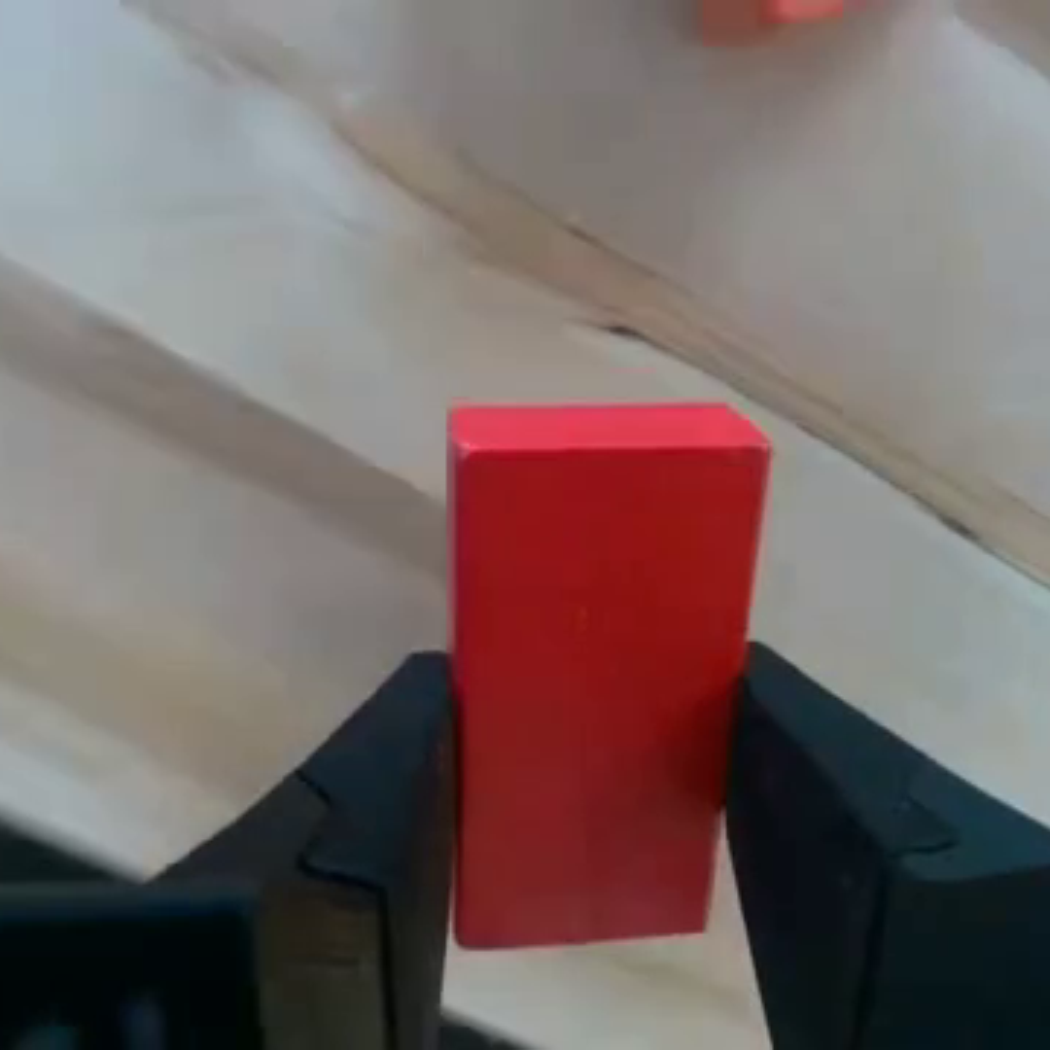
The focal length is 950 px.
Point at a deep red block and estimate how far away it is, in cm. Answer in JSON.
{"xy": [602, 494], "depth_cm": 8.6}
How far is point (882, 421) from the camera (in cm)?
13.6
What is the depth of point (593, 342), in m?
0.133
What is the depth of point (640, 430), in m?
0.091
